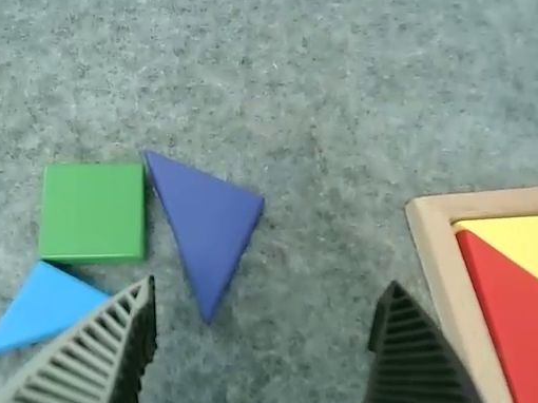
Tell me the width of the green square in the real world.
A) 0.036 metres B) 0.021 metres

A

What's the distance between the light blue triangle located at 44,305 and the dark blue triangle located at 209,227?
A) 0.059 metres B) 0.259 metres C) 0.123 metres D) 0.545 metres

A

